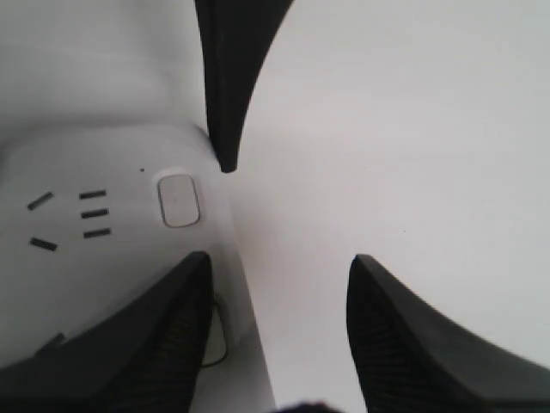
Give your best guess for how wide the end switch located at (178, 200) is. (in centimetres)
It's about 1.1 centimetres across.
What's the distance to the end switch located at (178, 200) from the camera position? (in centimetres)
12.9 centimetres or so.
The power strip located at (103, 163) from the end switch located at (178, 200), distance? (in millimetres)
I get 24 millimetres.
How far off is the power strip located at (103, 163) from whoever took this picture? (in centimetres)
Looks like 12.7 centimetres.
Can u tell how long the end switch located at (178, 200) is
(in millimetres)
Maybe 17 millimetres.
